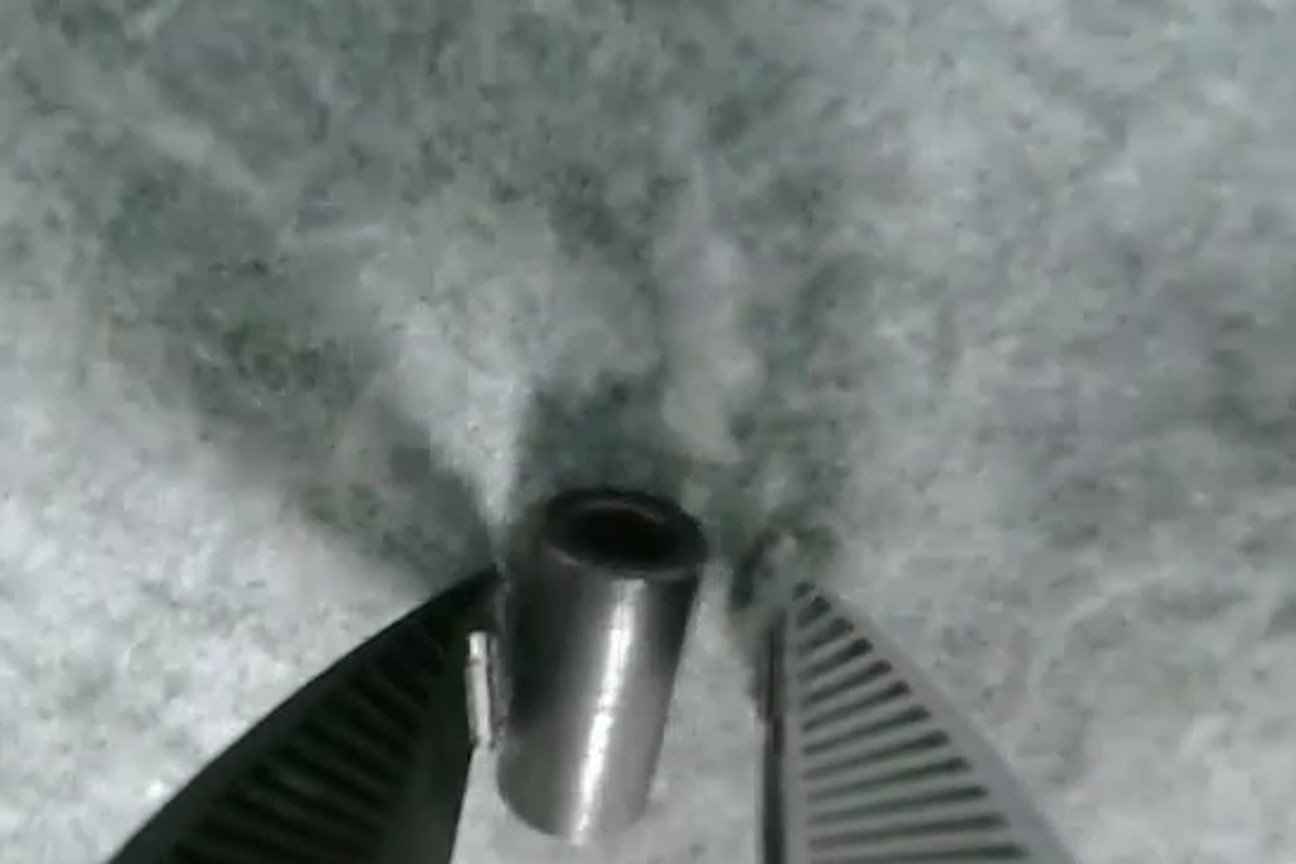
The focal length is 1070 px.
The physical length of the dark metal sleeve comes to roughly 3.9 centimetres.
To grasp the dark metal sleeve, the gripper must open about 2.0 centimetres.
